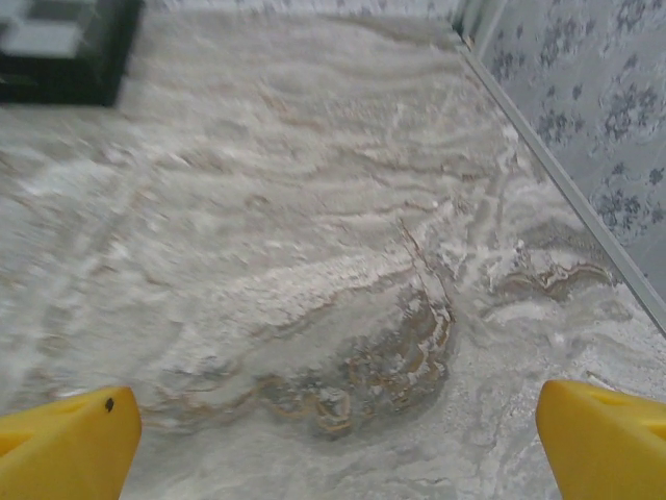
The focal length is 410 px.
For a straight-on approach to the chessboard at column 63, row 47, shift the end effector eighteen centimetres left and eight centimetres up.
